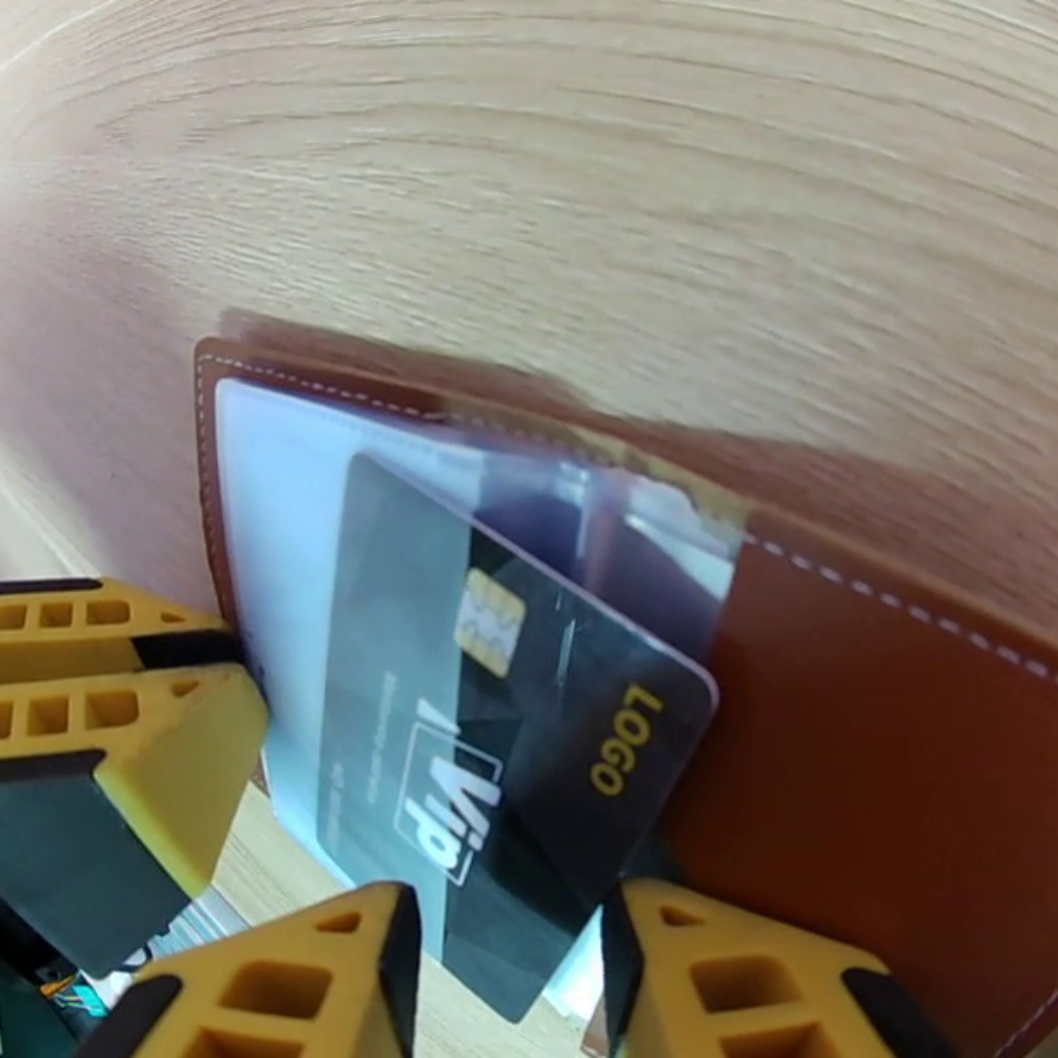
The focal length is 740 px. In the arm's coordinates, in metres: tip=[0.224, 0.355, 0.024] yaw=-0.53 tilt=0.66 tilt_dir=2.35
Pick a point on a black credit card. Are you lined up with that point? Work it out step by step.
Black credit card: at (514, 729)
Spot straight below the gripper: (539, 891)
Gap right in the image ≈ -0.004 m
Gap up in the image ≈ 0.025 m
Image right, in the arm's axes = (cos(yaw), sin(yaw)) = (cos(-0.53), sin(-0.53)) = (0.863, -0.506)
Image up, in the arm's axes = (-sin(yaw), cos(yaw)) = (0.506, 0.863)
Move = gap right × image right + gap up × image up = -0.004 × (0.863, -0.506) + 0.025 × (0.506, 0.863) = (0.009, 0.024) m
Target = tip + move = (0.224, 0.355) + (0.009, 0.024) = (0.233, 0.379) m
Distance to move = √(0.009² + 0.024²) = 0.026 m
Lined up (within 0.02 m)? 0.026 ≥ 0.02, so no
